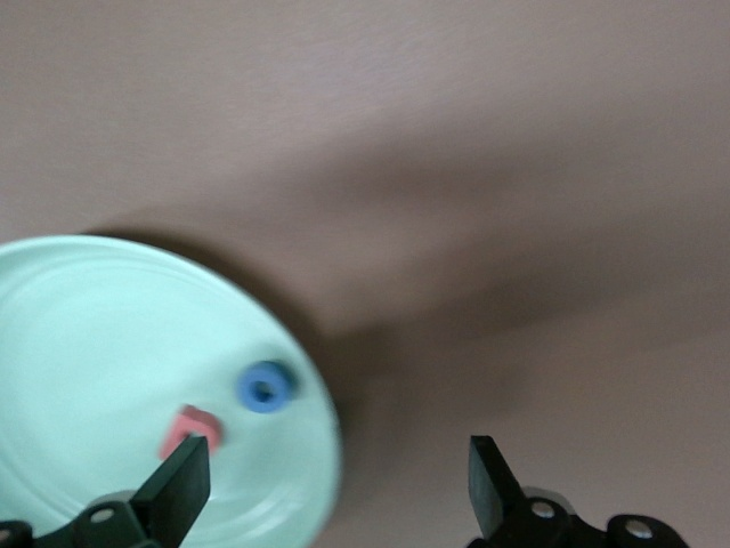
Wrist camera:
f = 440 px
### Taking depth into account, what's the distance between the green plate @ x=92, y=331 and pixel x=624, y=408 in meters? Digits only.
0.255

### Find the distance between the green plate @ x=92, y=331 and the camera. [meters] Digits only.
0.204

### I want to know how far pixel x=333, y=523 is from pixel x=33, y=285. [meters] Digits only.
0.190

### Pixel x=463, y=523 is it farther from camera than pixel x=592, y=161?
yes

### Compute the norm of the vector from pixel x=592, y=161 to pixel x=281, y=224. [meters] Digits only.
0.130

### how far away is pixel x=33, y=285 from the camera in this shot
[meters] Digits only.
0.189

